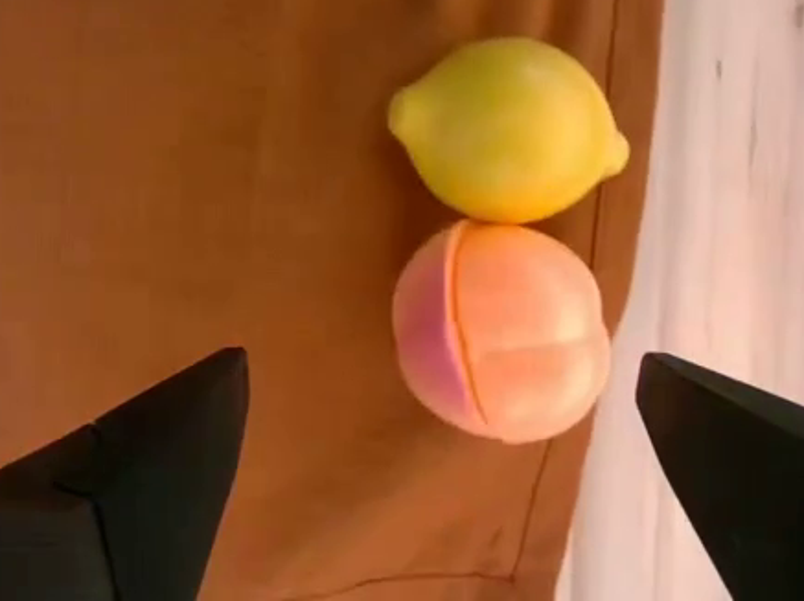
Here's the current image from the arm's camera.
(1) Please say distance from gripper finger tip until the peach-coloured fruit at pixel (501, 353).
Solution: The separation between the fingertips and the peach-coloured fruit at pixel (501, 353) measures 3.1 cm.
